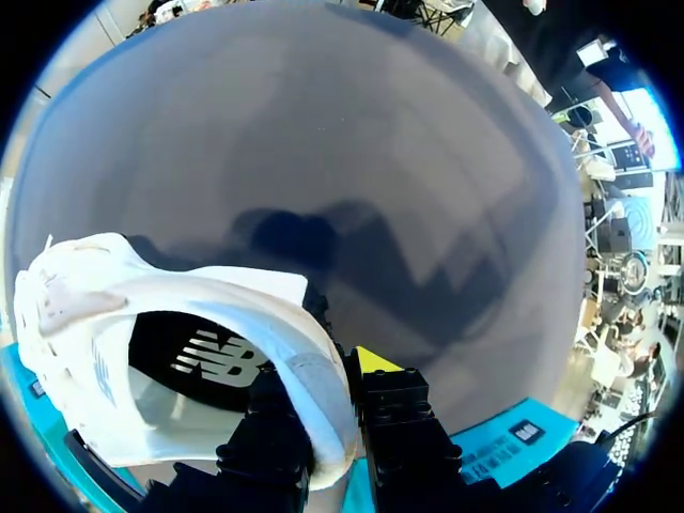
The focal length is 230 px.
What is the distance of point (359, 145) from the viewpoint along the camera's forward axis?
0.606ft

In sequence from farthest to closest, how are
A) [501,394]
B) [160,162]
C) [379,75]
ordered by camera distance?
[501,394] > [379,75] > [160,162]

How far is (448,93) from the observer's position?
0.676ft

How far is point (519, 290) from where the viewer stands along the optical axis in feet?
0.763

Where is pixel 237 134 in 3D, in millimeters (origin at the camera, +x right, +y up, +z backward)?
(-91, 114, -163)

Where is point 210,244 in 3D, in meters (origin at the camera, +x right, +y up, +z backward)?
(-0.106, 0.014, -0.162)

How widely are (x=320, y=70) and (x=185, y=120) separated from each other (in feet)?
0.485

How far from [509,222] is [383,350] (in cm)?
22.0

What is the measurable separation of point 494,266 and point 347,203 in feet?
0.606

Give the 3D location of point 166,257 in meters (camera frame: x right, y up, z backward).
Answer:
(-0.150, 0.004, -0.154)

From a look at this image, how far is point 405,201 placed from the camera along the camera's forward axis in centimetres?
19.4

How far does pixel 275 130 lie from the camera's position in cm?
17.0

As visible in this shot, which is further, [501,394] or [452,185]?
[501,394]

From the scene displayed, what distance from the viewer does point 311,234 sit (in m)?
0.178

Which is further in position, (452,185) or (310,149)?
(452,185)

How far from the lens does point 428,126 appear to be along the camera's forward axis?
0.199 metres

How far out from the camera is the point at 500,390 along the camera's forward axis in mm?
234

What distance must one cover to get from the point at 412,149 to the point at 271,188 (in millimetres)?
138

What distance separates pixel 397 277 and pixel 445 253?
5.7cm

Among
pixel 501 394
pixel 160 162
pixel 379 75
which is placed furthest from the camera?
pixel 501 394

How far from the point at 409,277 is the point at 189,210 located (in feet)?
0.663

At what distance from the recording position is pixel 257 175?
6.63 inches

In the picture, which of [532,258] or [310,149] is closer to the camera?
[310,149]
